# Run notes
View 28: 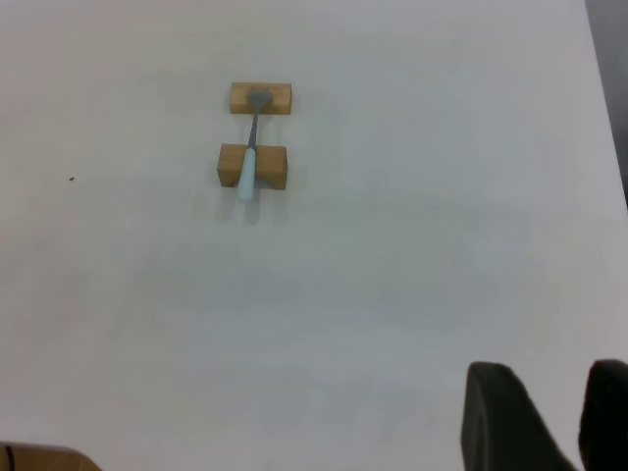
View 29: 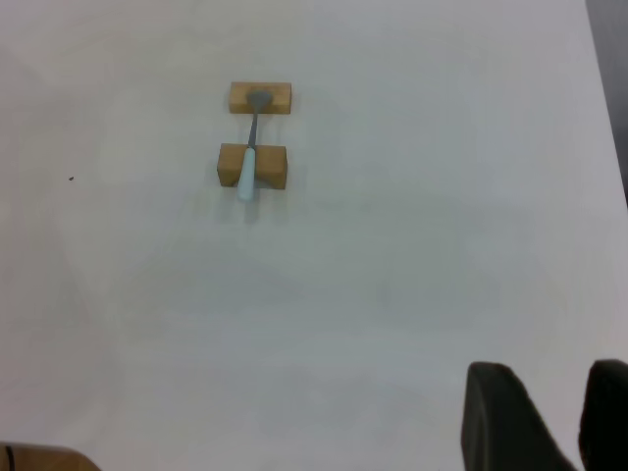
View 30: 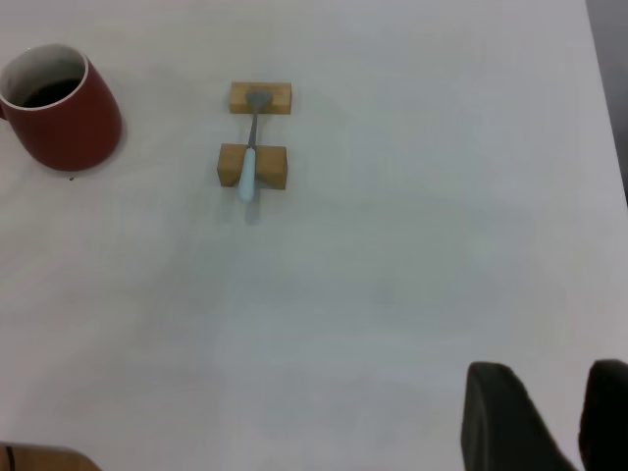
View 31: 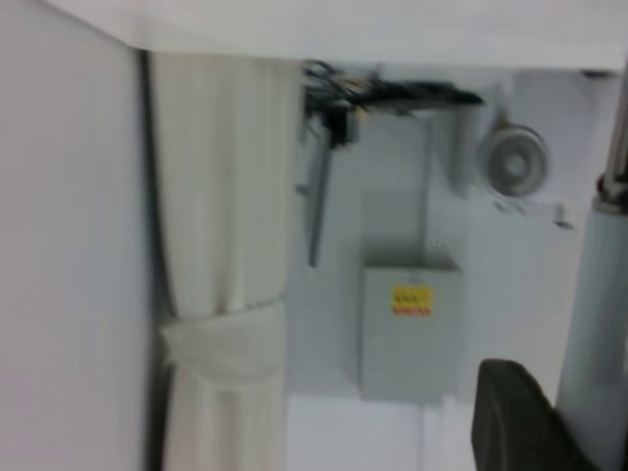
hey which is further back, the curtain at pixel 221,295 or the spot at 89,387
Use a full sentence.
Of the curtain at pixel 221,295 and the spot at 89,387, the more remote from the camera is the curtain at pixel 221,295.
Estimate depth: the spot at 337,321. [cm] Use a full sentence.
The camera's distance to the spot at 337,321 comes out to 359.8 centimetres.
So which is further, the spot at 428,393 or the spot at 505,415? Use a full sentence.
Of the spot at 428,393 and the spot at 505,415, the more remote from the camera is the spot at 428,393.
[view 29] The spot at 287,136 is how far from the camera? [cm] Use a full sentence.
Looking through the camera, the spot at 287,136 is about 58.6 centimetres away.
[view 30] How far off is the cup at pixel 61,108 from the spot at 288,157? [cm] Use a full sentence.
The direct distance between the spot at 288,157 and the cup at pixel 61,108 works out to 20.2 centimetres.
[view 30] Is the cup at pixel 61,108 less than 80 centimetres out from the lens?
yes
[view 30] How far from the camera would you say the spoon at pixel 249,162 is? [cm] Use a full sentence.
The distance from the camera to the spoon at pixel 249,162 is 53.3 centimetres.
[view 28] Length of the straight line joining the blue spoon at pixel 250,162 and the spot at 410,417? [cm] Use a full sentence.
The spot at 410,417 lies at a distance from the blue spoon at pixel 250,162 of about 25.4 centimetres.
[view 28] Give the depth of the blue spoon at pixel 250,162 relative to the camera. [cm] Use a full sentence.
The blue spoon at pixel 250,162 sits 53.4 centimetres from the camera.
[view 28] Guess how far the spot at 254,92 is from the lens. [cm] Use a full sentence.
The depth of the spot at 254,92 is 59.9 centimetres.
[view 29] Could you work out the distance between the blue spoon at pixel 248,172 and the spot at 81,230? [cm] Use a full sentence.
From the blue spoon at pixel 248,172 to the spot at 81,230 it is 15.7 centimetres.
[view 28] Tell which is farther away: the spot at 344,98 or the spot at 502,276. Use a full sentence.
As for the spot at 344,98 and the spot at 502,276, the farther away is the spot at 344,98.
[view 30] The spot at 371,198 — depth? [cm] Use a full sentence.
The camera sees the spot at 371,198 at a depth of 55.1 centimetres.
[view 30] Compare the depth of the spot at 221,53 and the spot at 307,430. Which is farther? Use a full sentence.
In terms of distance to the camera, between the spot at 221,53 and the spot at 307,430 the larger belongs to the spot at 221,53.
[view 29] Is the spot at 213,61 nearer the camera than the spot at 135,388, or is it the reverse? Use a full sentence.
Of the spot at 213,61 and the spot at 135,388, the one in front from the camera's view is the spot at 135,388.
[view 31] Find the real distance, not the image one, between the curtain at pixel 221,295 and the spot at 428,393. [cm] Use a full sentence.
distance from the curtain at pixel 221,295 to the spot at 428,393 is roughly 294.0 centimetres
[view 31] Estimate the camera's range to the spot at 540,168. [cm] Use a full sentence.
Looking through the camera, the spot at 540,168 is about 258.2 centimetres away.
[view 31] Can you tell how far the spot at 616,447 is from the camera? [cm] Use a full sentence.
The distance from the camera to the spot at 616,447 is 10.9 centimetres.
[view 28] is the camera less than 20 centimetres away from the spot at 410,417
no
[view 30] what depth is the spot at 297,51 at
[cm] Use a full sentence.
The photo places the spot at 297,51 at a depth of 64.1 centimetres.
